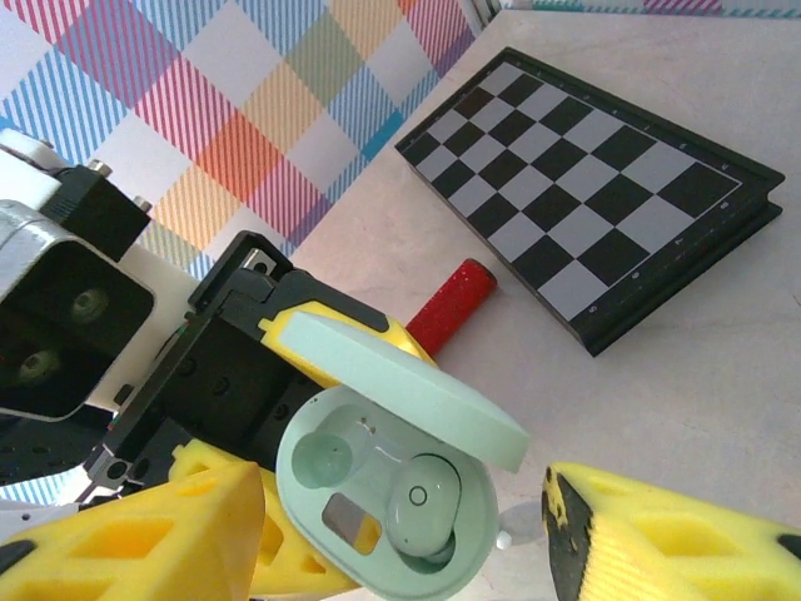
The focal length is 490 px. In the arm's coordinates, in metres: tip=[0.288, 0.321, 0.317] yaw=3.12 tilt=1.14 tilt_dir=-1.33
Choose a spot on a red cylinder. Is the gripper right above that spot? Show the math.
Red cylinder: pixel (452, 304)
Going straight down, the gripper lands at: (445, 507)
Offset right in the picture ≈ -0.094 m
Offset up in the picture ≈ 0.239 m
Picture right, in the arm's axes = (cos(yaw), sin(yaw)) = (cos(3.12), sin(3.12)) = (-1.000, 0.022)
Picture up, in the arm's axes = (-sin(yaw), cos(yaw)) = (-0.022, -1.000)
Move = offset right * picture right + offset up * picture up = -0.094 * (-1.000, 0.022) + 0.239 * (-0.022, -1.000) = (0.089, -0.241) m
Target = tip + move = (0.288, 0.321) + (0.089, -0.241) = (0.377, 0.080) m
Length of the move = sqrt(0.089^2 + (-0.241)^2) = 0.257 m
Lined up (within 0.02 m)? 0.257 >= 0.02, so no
